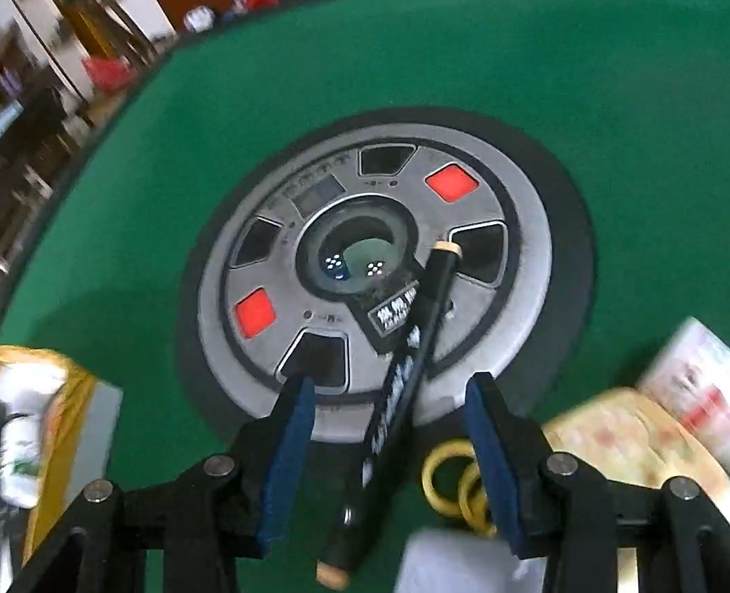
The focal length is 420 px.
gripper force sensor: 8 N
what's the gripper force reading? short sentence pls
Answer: The gripper force reads 8 N.
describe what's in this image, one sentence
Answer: A robot gripper is over a green table with a round grey panel holding dice, a black stick with light tips lying across it, yellow rings and some packages nearby.
whats closer to the camera the floral pouch @ [634, 448] or the disc @ [503, 193]
Answer: Looks like the floral pouch.
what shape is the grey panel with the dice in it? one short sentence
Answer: It is round.
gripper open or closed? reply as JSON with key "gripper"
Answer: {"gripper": "open"}
